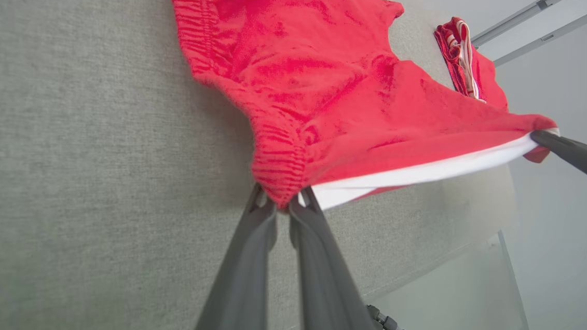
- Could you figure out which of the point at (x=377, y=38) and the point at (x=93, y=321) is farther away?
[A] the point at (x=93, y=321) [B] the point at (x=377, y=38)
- B
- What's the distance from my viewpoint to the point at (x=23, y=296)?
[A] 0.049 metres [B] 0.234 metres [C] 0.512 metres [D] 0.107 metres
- D
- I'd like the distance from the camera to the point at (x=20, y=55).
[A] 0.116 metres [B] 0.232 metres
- A
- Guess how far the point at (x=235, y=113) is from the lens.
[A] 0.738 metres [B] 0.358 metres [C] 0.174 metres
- C
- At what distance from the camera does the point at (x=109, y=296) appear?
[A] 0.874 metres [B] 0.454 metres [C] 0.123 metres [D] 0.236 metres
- C
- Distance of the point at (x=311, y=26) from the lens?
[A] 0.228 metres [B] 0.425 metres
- A
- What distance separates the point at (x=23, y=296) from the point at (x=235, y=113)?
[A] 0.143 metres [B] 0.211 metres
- A
